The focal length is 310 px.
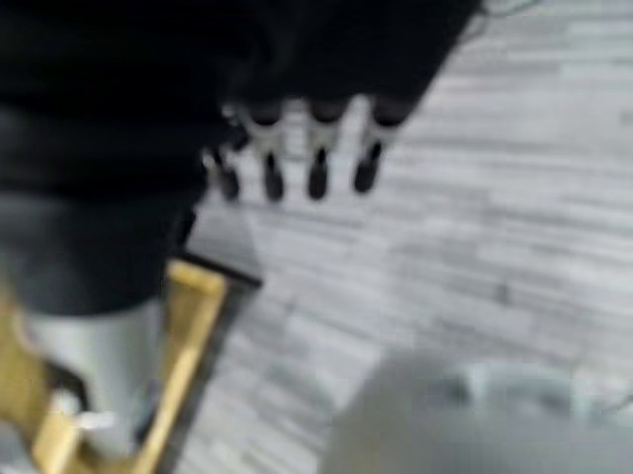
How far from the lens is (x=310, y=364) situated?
661 millimetres

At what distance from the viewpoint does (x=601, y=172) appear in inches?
21.89

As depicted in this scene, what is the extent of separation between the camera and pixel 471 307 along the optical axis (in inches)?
22.53

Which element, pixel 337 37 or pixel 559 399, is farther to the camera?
pixel 559 399

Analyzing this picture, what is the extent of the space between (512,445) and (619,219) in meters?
0.629

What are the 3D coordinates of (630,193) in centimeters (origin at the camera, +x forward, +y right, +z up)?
(52.8, 56.3, 10.1)

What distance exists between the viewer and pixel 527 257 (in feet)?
1.841

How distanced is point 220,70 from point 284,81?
26mm

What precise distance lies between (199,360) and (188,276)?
0.224 meters

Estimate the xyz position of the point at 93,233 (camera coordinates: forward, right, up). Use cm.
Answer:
(7.5, -4.9, 0.4)

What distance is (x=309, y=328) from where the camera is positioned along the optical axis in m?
0.688

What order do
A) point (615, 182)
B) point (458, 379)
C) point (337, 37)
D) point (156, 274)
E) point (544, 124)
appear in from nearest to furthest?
point (337, 37) → point (156, 274) → point (458, 379) → point (615, 182) → point (544, 124)

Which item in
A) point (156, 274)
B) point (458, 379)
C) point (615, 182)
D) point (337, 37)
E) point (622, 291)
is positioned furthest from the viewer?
point (615, 182)

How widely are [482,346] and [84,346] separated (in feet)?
1.974

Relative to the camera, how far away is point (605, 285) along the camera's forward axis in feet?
1.650

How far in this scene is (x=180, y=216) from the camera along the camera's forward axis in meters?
0.091

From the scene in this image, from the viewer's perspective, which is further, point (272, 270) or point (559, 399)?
point (272, 270)

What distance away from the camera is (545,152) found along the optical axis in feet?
1.986

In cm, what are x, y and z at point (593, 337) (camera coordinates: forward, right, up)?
(48.9, 46.0, -13.4)

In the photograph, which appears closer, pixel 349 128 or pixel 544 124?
pixel 544 124

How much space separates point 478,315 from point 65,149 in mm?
631

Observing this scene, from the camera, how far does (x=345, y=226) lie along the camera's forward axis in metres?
0.730

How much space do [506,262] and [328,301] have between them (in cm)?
34.7
